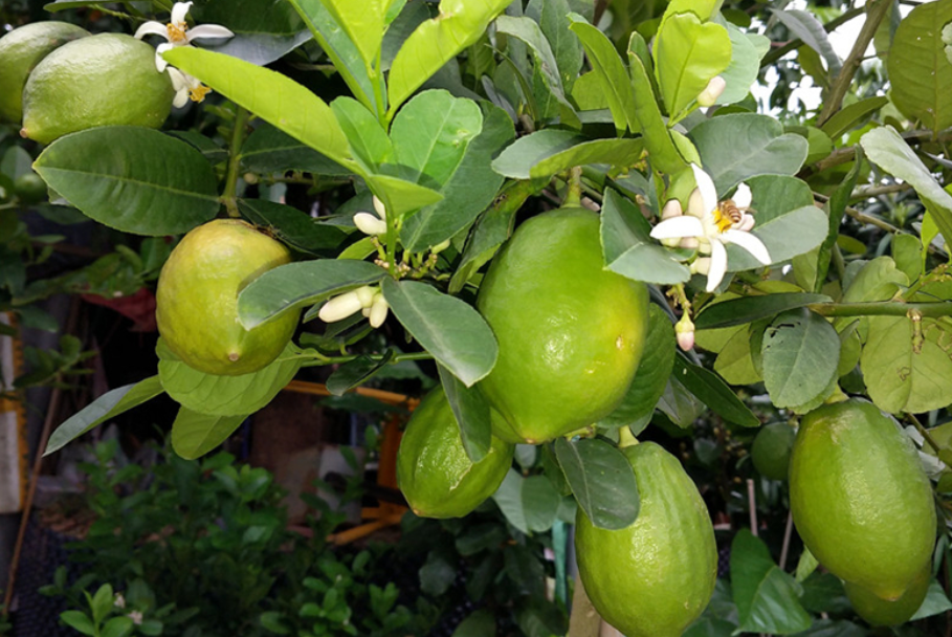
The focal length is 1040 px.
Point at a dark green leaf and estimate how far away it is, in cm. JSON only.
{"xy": [133, 178], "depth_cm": 43.4}
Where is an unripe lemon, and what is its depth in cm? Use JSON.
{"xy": [558, 329], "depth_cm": 39.0}
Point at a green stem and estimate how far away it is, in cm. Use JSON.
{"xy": [235, 162], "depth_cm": 50.0}
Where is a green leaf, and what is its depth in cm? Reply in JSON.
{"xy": [269, 99], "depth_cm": 35.2}
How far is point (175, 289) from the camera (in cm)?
43.2
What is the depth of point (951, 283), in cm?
49.8
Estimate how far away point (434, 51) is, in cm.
37.0
